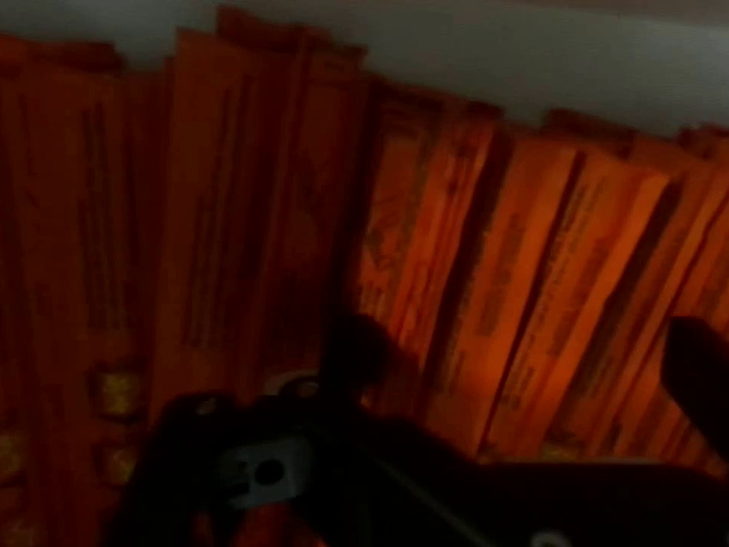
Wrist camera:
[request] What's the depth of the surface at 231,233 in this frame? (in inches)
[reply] 5.2 inches
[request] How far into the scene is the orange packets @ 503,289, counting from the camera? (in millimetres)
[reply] 132 millimetres
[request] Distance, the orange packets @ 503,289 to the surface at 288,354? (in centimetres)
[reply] 5.8 centimetres
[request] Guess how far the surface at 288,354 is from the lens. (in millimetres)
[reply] 148 millimetres
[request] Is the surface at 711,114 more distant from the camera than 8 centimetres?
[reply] yes
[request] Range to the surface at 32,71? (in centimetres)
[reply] 11.9 centimetres
